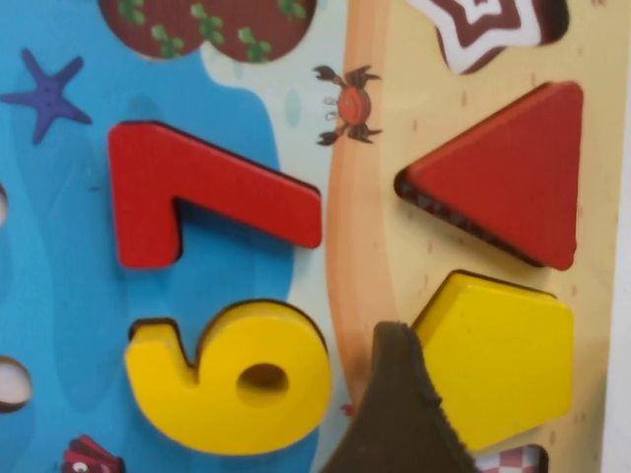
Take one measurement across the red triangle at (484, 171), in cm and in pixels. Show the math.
Real size ≈ 3.2 cm
Edges: (406, 168), (577, 176)
Apparent size = √((577 − 406)² + (176 − 168)²) = 171 px
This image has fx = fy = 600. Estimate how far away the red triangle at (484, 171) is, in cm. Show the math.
Depth = focal length × real size / apparent size = 600 × 3.2 / 171 = 11.2 cm
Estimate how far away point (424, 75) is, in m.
0.11
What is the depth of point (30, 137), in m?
0.11
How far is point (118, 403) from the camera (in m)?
0.12
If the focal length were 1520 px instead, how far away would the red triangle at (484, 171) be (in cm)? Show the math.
Depth = focal length × real size / apparent size = 1520 × 3.2 / 171 = 28.4 cm
